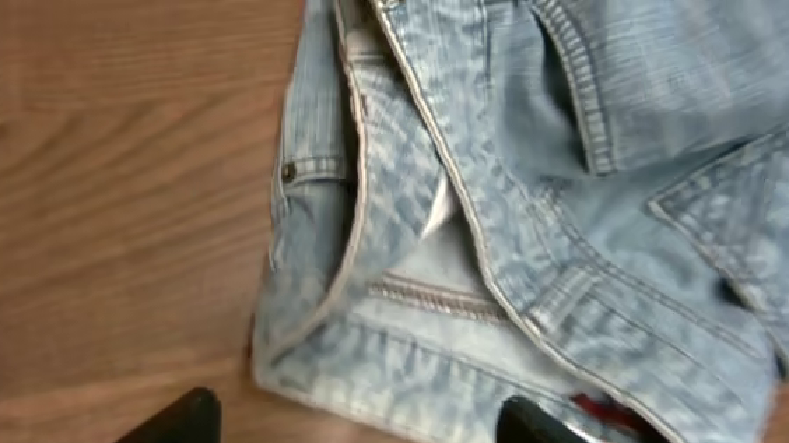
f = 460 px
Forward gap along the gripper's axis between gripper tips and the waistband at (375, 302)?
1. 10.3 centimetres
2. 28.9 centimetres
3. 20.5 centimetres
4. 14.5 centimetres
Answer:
1. 10.3 centimetres
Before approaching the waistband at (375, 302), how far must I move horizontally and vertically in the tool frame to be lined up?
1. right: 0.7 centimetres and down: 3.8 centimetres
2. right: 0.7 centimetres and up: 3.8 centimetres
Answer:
1. right: 0.7 centimetres and down: 3.8 centimetres
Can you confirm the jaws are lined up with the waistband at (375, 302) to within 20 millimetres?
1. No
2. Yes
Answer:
1. No
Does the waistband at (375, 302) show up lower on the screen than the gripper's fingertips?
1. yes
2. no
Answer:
2. no
